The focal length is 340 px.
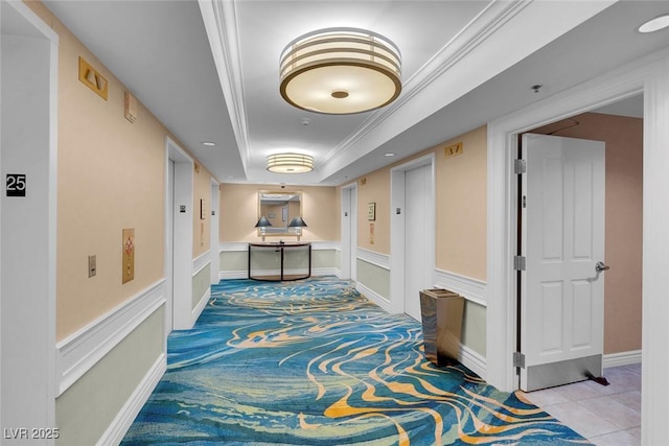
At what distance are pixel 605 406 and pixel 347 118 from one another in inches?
140

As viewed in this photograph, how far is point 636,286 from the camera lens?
333 cm

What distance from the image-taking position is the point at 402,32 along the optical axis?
222 centimetres

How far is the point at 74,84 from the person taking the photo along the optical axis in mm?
1666

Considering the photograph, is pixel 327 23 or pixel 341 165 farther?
pixel 341 165

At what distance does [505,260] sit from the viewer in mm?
2814

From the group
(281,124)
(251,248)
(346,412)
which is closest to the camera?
(346,412)

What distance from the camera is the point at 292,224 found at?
27.0ft

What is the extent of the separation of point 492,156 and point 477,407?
6.63 feet

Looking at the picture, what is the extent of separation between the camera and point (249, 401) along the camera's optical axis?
104 inches

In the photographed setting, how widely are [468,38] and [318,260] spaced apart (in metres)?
6.82

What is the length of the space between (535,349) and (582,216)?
1227 millimetres

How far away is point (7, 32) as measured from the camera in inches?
53.9

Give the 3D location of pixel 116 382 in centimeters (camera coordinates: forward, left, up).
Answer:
(215, 138, -101)

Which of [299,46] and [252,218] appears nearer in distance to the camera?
[299,46]

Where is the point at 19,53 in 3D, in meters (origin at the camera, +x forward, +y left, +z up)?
(1.40, 1.30, 0.70)

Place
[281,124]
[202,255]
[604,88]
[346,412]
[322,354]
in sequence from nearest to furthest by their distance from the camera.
[604,88] < [346,412] < [322,354] < [281,124] < [202,255]

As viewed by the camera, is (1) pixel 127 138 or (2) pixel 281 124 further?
(2) pixel 281 124

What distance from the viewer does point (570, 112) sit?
2.28m

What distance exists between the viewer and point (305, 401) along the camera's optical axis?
104 inches

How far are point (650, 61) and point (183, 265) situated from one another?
4625mm

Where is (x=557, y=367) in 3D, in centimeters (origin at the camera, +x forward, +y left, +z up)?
(289, -190, -123)

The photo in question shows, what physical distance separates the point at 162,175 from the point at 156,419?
1.97 meters
